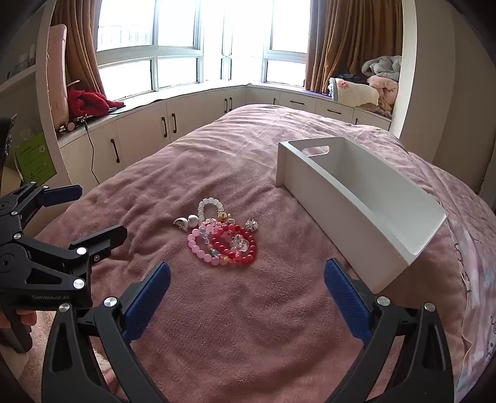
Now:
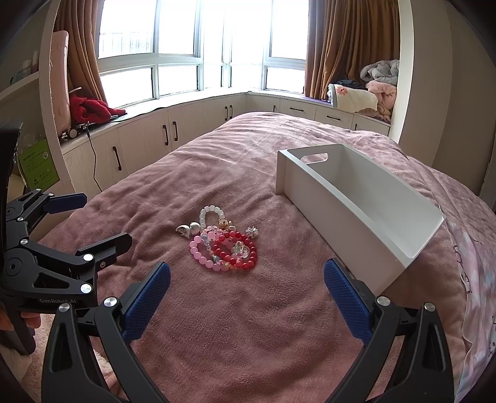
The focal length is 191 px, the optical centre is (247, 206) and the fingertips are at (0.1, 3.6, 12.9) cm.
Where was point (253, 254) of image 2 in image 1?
[252, 248]
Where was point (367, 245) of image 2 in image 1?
[371, 241]
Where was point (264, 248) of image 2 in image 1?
[264, 241]
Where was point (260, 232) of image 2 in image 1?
[260, 225]
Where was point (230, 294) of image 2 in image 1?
[229, 289]
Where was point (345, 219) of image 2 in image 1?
[348, 213]
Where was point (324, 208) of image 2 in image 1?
[326, 202]
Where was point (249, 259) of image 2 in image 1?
[249, 253]
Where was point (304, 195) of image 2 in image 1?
[305, 187]
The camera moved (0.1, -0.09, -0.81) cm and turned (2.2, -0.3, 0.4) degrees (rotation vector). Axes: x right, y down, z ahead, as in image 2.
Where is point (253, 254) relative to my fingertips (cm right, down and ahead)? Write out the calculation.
In image 1: (252, 248)
Lens distortion: small
Without the rotation = (252, 248) rotated by (-2.2, 0.3, -0.4) degrees = (253, 256)
Shift in y = 256 - 254 = 2 px, too small to triangulate
Estimated depth ≈ 28.0 cm
Right of the camera ≈ 0.8 cm
Down from the camera ≈ 7.3 cm
From the fingertips = (right, down, depth) - fingertips = (0.8, 7.3, 28.0) - (0.1, 3.6, 12.9) = (0.7, 3.7, 15.1) cm
Would closing now pinch that exact spot? no
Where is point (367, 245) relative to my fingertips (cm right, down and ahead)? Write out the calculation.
In image 1: (371, 241)
Lens distortion: too large to triangulate
Estimated depth ≈ 19.9 cm
Right of the camera ≈ 14.8 cm
Down from the camera ≈ 4.8 cm
From the fingertips = (right, down, depth) - fingertips = (14.8, 4.8, 19.9) - (0.1, 3.6, 12.9) = (14.7, 1.2, 7.0) cm
Would closing now pinch that exact spot? no
